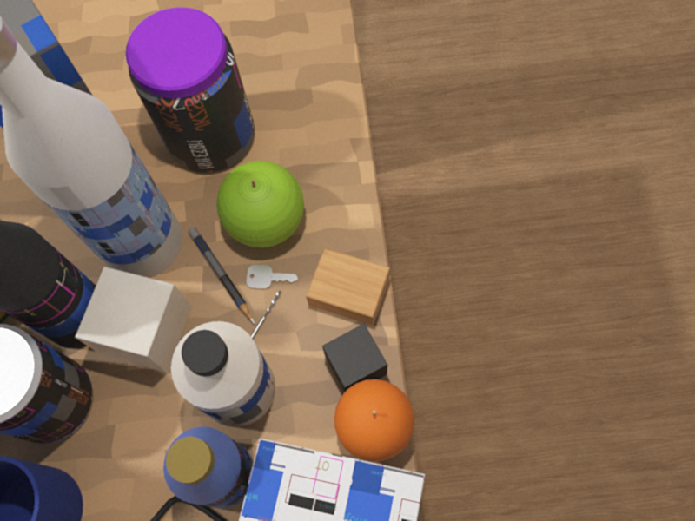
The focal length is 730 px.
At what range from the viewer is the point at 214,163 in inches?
26.67

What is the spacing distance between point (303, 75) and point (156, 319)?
0.297 metres

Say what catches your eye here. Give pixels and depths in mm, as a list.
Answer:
- block (135, 319): 583 mm
- bottle (208, 468): 485 mm
- cube (355, 358): 589 mm
- key (266, 277): 654 mm

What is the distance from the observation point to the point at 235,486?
533 millimetres

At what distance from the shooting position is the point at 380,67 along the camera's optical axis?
61.96 inches

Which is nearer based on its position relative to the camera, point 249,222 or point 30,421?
point 30,421

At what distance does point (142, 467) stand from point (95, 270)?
184mm

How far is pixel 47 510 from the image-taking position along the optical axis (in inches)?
20.79

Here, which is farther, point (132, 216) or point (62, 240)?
point (62, 240)

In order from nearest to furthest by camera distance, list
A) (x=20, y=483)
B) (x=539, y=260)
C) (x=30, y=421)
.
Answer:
(x=30, y=421) → (x=20, y=483) → (x=539, y=260)

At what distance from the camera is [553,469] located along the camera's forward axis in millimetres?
1268

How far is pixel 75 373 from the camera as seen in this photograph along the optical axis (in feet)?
1.937

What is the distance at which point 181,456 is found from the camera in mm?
488

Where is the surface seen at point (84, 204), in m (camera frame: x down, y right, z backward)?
(-0.039, -0.185, -0.516)

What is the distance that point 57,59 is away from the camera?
1.690 ft

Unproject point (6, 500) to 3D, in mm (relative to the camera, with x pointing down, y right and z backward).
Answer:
(195, -276, -593)

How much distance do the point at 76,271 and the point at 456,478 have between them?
876mm

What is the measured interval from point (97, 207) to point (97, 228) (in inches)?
1.32
